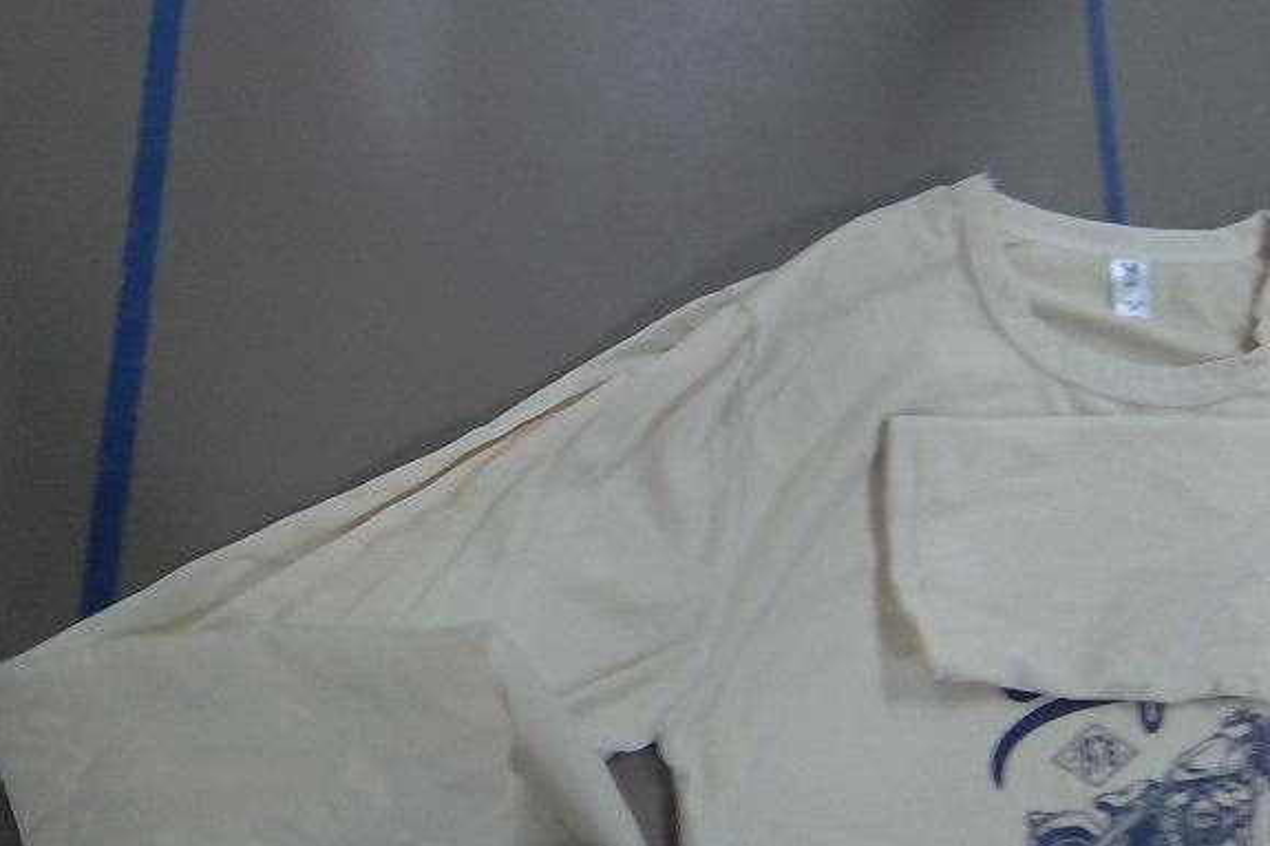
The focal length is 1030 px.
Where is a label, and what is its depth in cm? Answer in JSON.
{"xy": [1129, 275], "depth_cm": 44.8}
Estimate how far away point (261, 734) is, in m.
0.285
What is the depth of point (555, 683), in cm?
34.2
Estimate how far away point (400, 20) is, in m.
0.377
